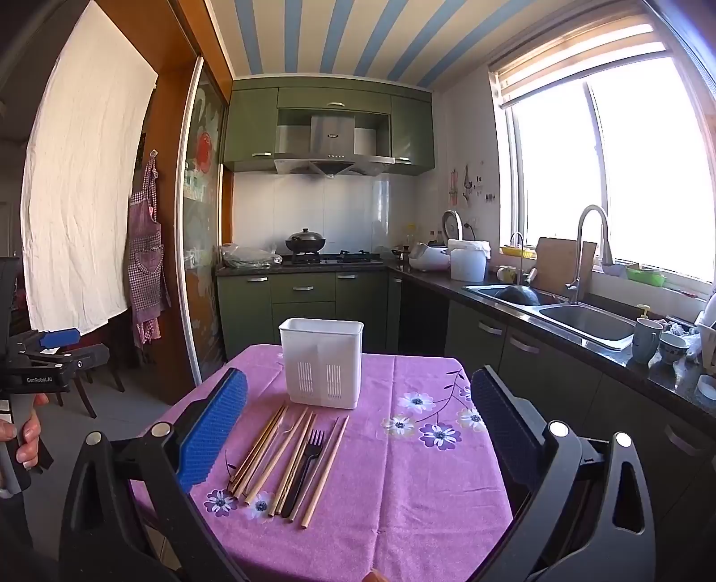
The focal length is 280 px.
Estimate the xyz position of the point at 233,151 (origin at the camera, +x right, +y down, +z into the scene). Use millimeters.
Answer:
(-938, -1107, 1773)

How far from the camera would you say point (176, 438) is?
2.57 inches

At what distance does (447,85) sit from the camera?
5.867ft

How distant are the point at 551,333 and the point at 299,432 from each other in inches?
26.55

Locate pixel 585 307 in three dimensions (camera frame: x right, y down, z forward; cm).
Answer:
(93.3, 4.8, 83.3)

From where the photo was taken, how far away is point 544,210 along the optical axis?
4.273ft

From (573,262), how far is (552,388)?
29.31 inches

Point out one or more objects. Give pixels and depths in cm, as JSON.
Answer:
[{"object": "black fork", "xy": [307, 456], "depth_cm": 35.7}, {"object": "white slotted utensil holder", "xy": [322, 367], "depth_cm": 46.8}, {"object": "pink flowered cloth", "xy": [402, 483], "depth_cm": 30.9}]

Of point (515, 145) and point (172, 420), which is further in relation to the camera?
point (515, 145)

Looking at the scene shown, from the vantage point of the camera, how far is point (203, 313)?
1.573 metres

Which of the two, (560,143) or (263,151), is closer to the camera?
(560,143)

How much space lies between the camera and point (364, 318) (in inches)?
83.09

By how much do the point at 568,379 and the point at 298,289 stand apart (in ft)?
5.676

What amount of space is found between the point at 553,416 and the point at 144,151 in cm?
217.3

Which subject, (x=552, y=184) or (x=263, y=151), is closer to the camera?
(x=552, y=184)

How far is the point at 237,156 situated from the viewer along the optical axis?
1790 millimetres

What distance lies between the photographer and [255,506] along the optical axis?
25.7cm

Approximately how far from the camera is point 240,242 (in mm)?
2288
